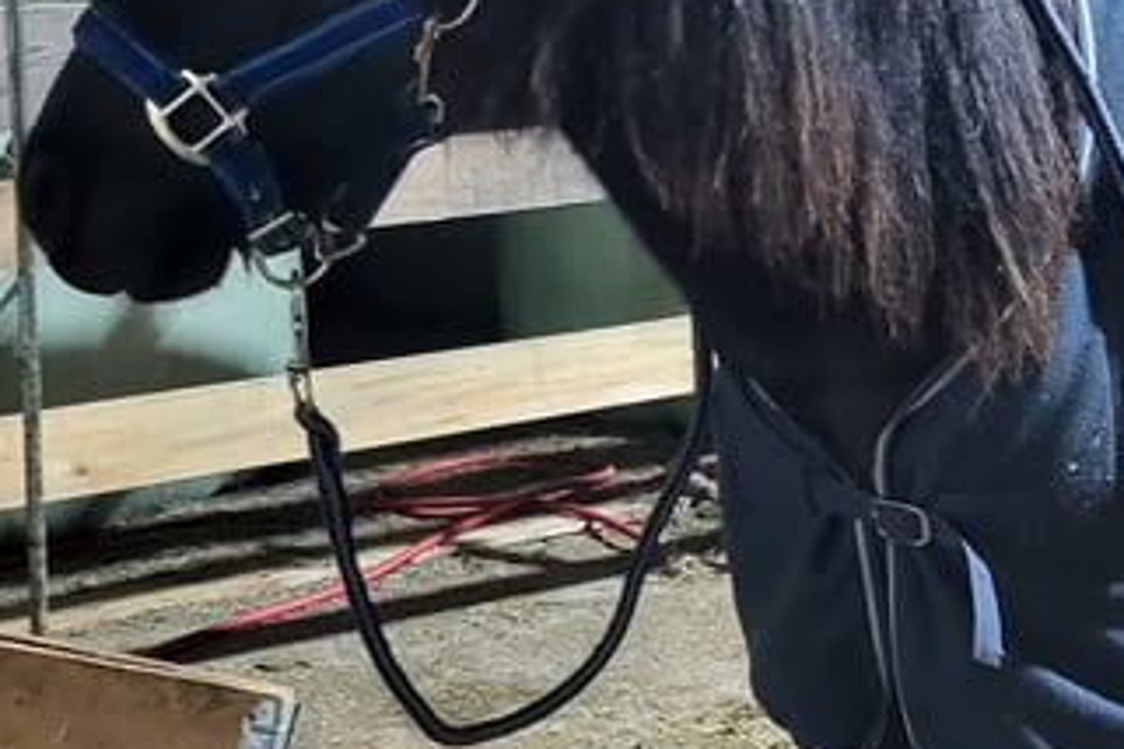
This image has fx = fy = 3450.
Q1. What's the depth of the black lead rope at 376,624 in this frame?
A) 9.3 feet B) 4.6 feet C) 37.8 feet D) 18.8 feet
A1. A) 9.3 feet

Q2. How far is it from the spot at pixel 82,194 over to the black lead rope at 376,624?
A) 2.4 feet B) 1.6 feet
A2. B) 1.6 feet

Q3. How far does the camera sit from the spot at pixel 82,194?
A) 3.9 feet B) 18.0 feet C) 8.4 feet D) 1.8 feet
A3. C) 8.4 feet

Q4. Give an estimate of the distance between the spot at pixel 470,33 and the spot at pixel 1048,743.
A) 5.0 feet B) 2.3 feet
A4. B) 2.3 feet

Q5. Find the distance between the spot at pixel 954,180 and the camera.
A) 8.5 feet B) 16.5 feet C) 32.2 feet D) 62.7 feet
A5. A) 8.5 feet

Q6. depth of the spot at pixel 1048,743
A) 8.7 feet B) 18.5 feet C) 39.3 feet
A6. A) 8.7 feet

